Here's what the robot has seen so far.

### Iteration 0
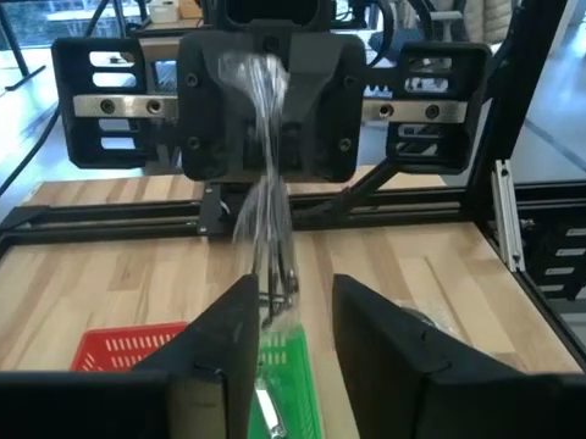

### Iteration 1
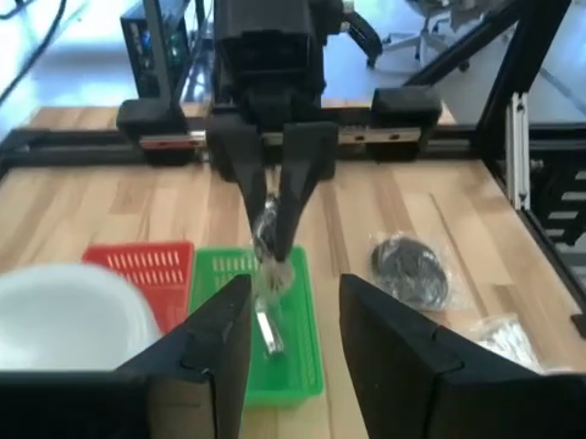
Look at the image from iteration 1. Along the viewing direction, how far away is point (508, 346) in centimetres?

Point (508, 346) has a depth from the camera of 37 cm.


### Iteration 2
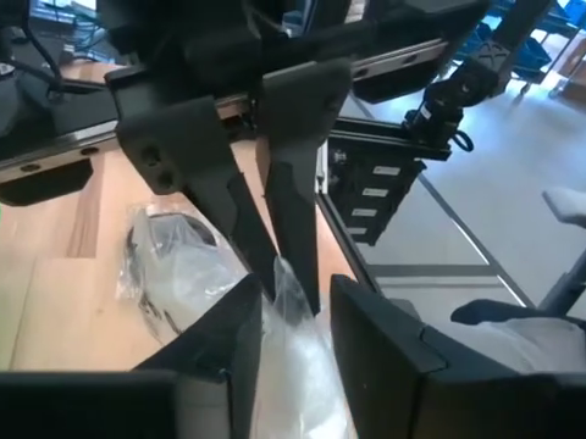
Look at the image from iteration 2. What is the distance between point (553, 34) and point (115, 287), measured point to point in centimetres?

Taking depth into account, point (553, 34) and point (115, 287) are 578 cm apart.

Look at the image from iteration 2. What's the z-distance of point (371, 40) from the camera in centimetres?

The scene depth at point (371, 40) is 14 cm.


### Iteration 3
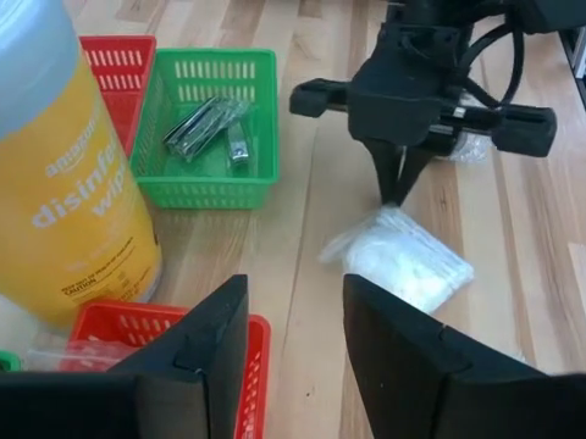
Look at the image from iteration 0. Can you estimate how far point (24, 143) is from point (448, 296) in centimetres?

The vector from point (448, 296) to point (24, 143) has a length of 322 cm.

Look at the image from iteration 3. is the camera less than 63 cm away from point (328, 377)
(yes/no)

Yes.

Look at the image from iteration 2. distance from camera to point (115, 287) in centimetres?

Relative to the camera, point (115, 287) sits at a depth of 29 cm.

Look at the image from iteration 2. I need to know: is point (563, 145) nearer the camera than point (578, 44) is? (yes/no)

Yes.

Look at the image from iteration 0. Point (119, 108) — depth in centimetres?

The distance from the camera to point (119, 108) is 17 cm.

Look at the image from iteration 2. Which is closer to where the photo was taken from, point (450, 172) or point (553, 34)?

Depth-wise, of point (450, 172) and point (553, 34), the nearer is point (450, 172).

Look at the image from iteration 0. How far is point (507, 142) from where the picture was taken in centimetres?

The camera is separated from point (507, 142) by 54 cm.

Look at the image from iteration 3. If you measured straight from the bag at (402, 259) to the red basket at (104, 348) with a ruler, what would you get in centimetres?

Going straight from the bag at (402, 259) to the red basket at (104, 348) covers 21 cm.

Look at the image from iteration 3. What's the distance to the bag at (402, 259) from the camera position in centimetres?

The camera's distance to the bag at (402, 259) comes out to 30 cm.

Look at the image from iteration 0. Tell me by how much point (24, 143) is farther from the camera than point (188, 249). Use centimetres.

Along the optical axis, point (24, 143) is offset behind point (188, 249) by 220 cm.

